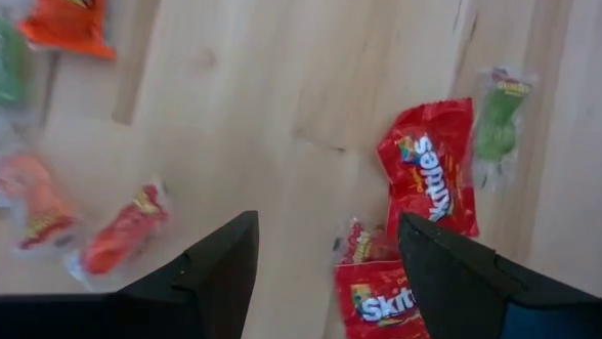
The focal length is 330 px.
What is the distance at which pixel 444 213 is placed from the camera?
18.8cm

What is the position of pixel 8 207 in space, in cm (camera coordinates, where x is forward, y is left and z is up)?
(17.4, 15.5, -2.0)

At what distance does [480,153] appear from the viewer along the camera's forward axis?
20.4 centimetres

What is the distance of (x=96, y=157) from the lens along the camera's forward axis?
0.18 meters

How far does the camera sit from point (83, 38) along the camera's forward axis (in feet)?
0.55

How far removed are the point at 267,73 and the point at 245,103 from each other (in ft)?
0.07

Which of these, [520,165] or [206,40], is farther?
[520,165]

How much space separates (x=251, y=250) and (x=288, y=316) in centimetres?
11.9

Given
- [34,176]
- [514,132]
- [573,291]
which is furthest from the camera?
[514,132]

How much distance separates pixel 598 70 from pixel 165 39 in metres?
0.27

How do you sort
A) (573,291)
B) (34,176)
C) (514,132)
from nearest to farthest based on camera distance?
1. (573,291)
2. (34,176)
3. (514,132)

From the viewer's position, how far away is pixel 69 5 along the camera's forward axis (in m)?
0.16

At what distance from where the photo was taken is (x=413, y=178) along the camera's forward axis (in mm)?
188

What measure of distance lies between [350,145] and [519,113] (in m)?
0.11

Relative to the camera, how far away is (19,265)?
0.18 metres

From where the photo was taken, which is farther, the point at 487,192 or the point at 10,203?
the point at 487,192

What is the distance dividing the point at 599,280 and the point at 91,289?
1.034ft

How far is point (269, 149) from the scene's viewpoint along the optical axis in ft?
0.63

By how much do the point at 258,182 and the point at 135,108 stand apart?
3.11 inches

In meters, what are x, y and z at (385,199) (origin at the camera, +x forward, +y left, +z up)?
(0.200, -0.051, -0.018)

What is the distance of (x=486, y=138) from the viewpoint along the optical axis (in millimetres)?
203

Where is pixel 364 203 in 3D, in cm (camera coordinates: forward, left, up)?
(19.8, -3.8, -2.0)

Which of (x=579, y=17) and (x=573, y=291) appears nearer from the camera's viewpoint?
(x=573, y=291)
